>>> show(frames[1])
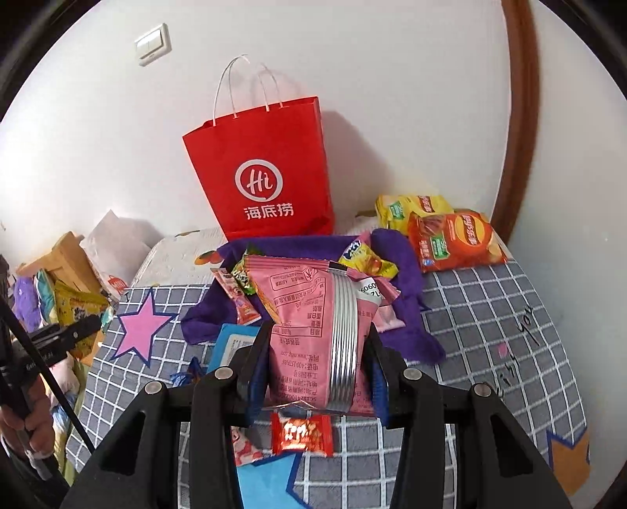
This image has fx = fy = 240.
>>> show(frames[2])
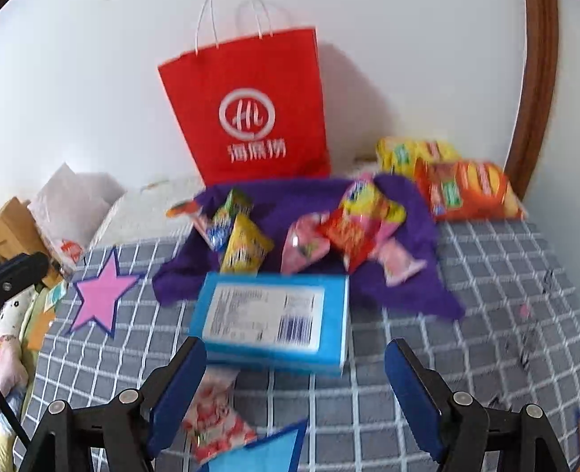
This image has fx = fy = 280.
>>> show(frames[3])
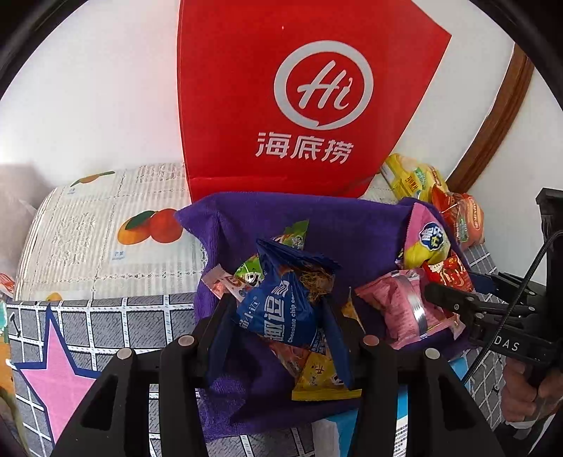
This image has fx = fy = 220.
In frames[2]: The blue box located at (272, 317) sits 24.8 cm from the camera.
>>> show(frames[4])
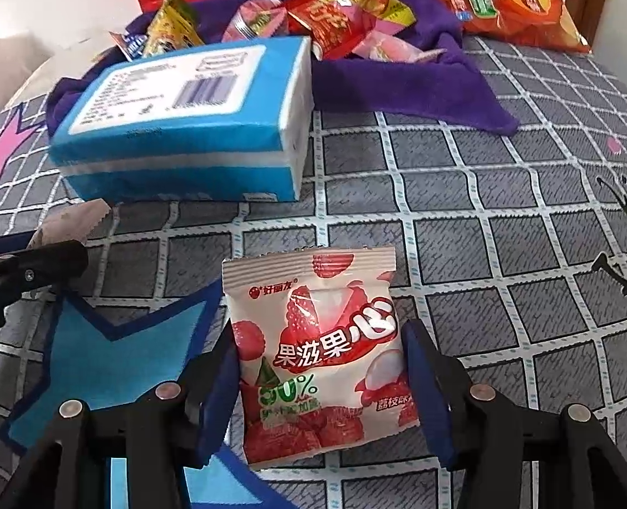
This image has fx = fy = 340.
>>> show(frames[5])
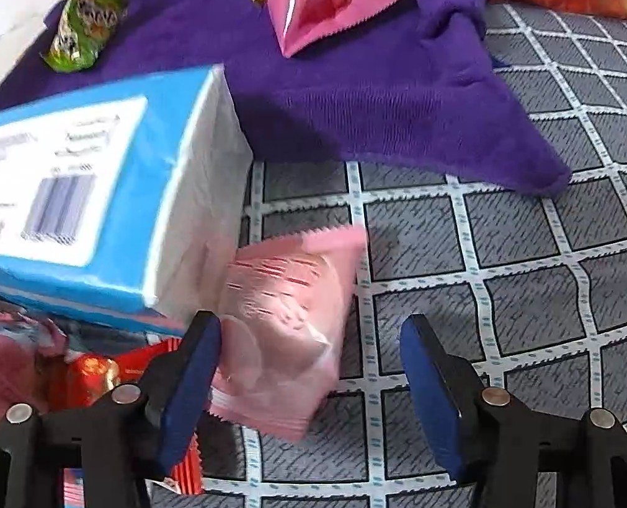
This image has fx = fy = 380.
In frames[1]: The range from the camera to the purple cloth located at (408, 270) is 36.0 cm.
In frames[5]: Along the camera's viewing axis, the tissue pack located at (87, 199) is 10.3 cm out.
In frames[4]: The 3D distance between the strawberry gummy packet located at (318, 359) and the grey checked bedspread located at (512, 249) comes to 11.8 cm.
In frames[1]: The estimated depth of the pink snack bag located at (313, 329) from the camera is 8.8 cm.
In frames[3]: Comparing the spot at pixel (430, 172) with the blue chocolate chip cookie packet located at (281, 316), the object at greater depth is the spot at pixel (430, 172).
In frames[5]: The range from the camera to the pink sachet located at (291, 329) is 11.6 cm.
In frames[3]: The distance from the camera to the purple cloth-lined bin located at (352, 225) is 25.1 cm.
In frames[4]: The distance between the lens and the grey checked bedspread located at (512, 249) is 15.4 cm.
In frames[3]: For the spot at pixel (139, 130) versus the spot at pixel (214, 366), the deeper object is the spot at pixel (139, 130).
